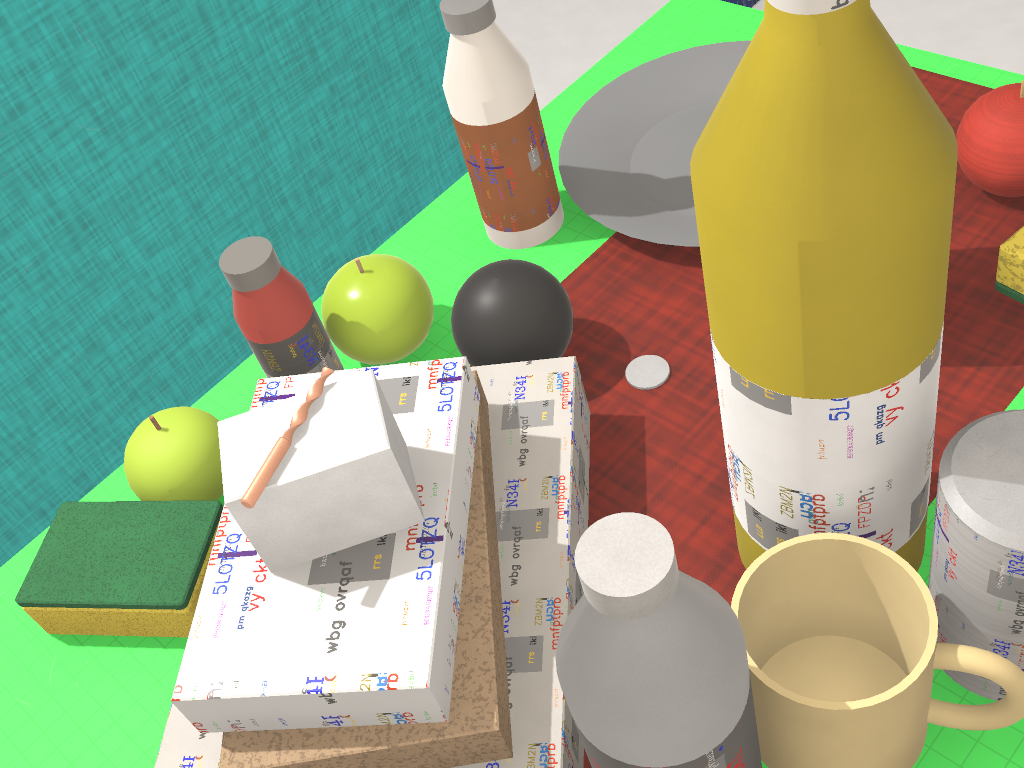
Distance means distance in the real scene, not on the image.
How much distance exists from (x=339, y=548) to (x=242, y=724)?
0.080 meters

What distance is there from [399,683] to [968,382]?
1.141 feet

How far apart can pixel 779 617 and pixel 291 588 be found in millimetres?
210

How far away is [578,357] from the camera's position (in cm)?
67.5

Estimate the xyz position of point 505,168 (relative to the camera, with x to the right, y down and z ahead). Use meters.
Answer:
(-0.004, -0.132, 0.703)

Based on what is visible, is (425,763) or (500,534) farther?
(500,534)

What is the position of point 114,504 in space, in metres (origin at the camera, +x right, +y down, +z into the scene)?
(-0.218, 0.066, 0.628)

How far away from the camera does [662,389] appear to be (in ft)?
2.116

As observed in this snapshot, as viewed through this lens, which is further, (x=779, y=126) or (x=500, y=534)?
(x=500, y=534)

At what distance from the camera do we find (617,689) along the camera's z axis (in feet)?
1.186

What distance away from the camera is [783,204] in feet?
1.194

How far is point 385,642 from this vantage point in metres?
0.448

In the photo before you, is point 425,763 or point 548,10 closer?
point 425,763

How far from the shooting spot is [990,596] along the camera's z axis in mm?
433

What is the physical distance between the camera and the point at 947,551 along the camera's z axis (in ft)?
1.444

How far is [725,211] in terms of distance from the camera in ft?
1.243

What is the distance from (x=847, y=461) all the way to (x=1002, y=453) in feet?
0.182
